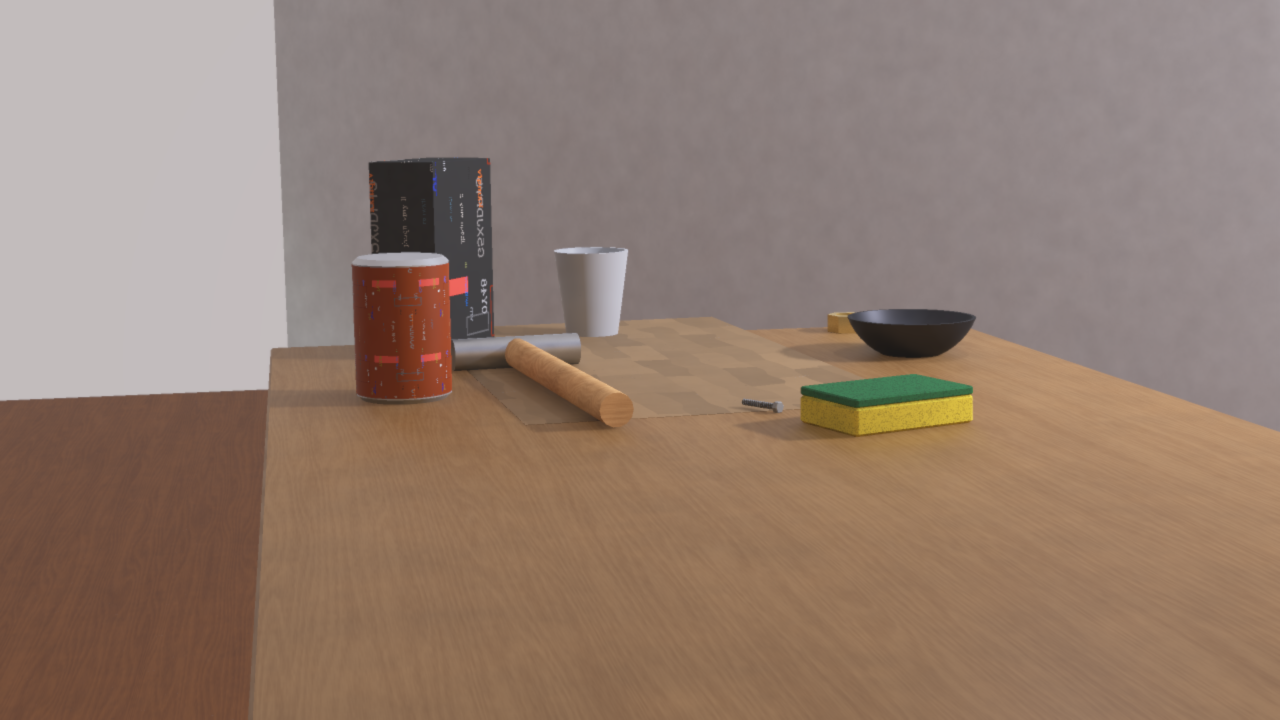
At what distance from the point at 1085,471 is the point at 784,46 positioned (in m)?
3.581

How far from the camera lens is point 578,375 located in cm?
130.1

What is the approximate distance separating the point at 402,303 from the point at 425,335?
31mm

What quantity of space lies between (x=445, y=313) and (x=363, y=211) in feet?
15.622

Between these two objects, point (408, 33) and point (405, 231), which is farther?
point (408, 33)

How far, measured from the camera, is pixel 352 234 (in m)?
6.075

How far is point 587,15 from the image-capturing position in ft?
16.656

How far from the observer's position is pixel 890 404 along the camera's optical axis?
47.11 inches

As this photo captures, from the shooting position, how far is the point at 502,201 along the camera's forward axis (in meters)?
5.455

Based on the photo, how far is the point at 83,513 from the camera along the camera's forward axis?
4.135 meters

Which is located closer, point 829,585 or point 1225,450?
point 829,585

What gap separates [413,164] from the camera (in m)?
1.534

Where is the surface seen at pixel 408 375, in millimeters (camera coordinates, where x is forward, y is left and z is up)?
(1325, 175, -12)

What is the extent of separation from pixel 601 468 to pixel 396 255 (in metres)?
0.342

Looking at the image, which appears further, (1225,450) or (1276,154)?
(1276,154)

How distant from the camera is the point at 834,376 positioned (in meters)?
1.440

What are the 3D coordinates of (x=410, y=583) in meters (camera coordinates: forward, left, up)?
(0.841, 0.110, -0.107)
